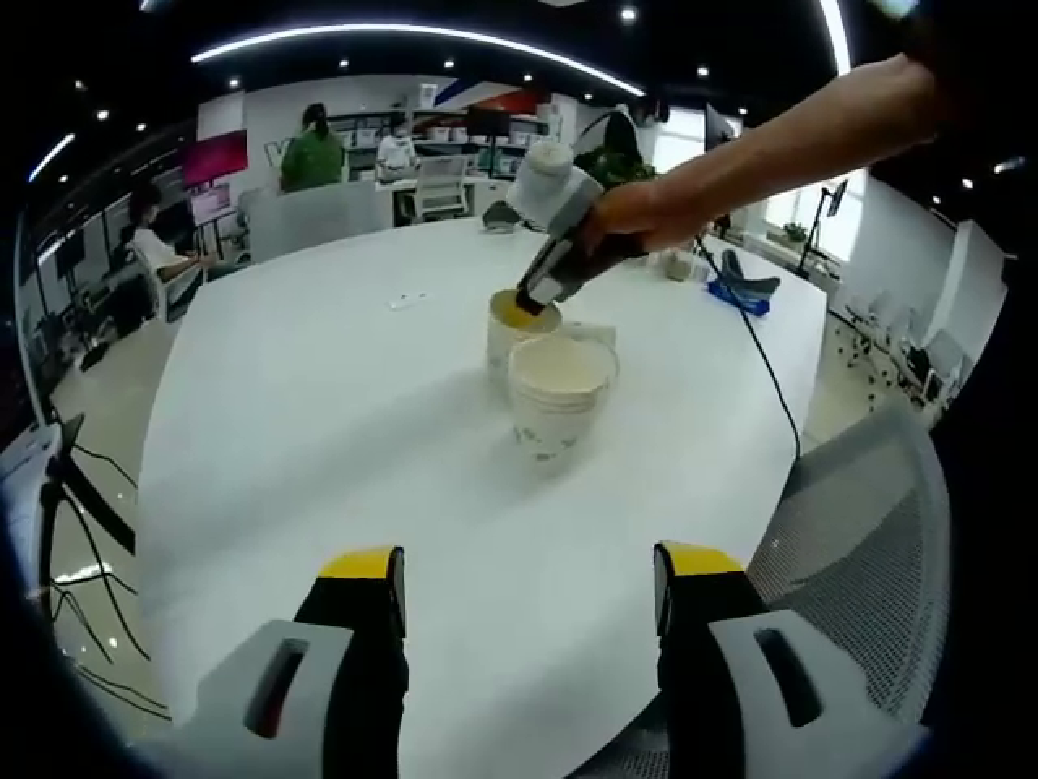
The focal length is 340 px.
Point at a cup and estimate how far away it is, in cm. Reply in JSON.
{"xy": [560, 377], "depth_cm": 26.4}
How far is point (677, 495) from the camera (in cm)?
29.0
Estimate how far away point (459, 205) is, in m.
2.661
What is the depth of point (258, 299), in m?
0.541
